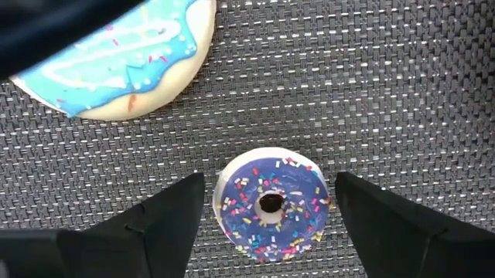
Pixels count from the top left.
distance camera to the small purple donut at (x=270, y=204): 10.3 centimeters
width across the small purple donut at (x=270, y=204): 4.5 centimeters
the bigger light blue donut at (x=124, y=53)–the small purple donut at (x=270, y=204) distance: 7.6 centimeters
